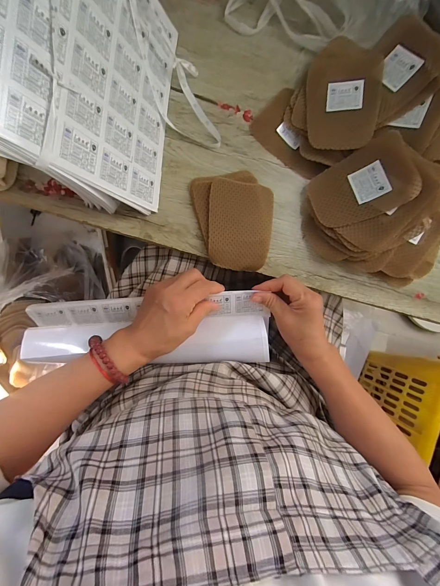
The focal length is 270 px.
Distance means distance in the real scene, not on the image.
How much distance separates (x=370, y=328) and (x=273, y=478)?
94.2 cm

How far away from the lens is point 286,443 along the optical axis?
22.3cm

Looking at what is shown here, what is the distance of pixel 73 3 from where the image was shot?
0.832 ft

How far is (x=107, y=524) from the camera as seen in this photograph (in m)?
0.159

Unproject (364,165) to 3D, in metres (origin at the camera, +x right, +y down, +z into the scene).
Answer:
(0.196, -0.173, 0.372)

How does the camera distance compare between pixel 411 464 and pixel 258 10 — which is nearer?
pixel 411 464

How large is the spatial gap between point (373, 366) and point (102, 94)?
99.0cm

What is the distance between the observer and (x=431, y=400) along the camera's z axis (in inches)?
25.54

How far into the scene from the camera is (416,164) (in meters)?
0.339

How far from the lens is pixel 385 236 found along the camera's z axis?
0.359 meters

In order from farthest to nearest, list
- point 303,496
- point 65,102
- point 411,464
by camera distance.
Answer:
1. point 411,464
2. point 65,102
3. point 303,496

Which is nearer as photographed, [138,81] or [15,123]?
[15,123]

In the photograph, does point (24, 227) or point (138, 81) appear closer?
point (138, 81)

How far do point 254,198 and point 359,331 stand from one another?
80.9 cm

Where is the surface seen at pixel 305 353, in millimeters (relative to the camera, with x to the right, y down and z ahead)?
(110, 79, 353)

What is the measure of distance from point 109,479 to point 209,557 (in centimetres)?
7.9

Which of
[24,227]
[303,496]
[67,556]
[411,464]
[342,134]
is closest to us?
[67,556]

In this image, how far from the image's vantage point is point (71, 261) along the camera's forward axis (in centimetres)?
60.6

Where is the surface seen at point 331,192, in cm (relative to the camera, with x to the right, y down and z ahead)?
(15.8, -14.2, 38.5)

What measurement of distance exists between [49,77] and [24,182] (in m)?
0.165

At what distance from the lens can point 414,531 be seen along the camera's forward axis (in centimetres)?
19.5

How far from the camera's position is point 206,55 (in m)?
0.396

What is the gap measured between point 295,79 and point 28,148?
0.386 m
